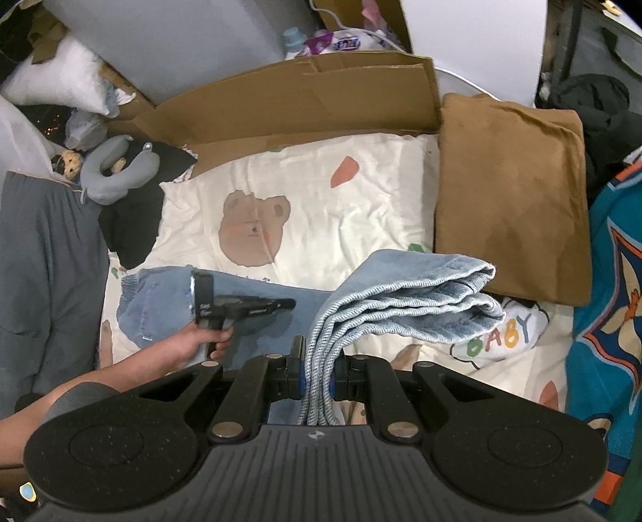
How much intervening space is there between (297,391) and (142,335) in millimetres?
781

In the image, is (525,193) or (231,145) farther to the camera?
(231,145)

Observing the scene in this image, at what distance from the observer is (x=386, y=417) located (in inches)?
2.54

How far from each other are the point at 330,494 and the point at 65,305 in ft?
3.626

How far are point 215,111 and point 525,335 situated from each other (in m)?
0.878

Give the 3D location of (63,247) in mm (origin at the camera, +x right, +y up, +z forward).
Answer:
(-840, 94, 712)

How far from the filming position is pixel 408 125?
562 millimetres

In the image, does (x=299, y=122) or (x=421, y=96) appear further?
(x=299, y=122)

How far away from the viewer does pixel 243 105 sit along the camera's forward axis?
64.6cm

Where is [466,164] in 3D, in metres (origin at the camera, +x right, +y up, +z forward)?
(0.219, 0.168, 0.397)

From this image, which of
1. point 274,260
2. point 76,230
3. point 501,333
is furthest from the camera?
point 76,230

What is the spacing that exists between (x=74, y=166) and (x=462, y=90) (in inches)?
44.78

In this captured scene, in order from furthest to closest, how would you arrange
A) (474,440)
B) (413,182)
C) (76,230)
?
1. (76,230)
2. (413,182)
3. (474,440)

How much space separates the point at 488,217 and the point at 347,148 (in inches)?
14.56

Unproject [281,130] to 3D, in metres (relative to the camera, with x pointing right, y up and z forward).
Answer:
(-0.104, 0.383, 0.725)

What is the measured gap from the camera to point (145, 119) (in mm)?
742

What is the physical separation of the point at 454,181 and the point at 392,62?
0.255 m

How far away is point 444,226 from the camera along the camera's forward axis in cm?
42.4

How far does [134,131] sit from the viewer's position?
2.572 ft

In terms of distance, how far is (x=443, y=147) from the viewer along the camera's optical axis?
1.340 ft

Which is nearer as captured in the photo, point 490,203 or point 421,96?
point 490,203

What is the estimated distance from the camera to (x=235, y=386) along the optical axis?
0.257 ft

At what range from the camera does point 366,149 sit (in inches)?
24.17
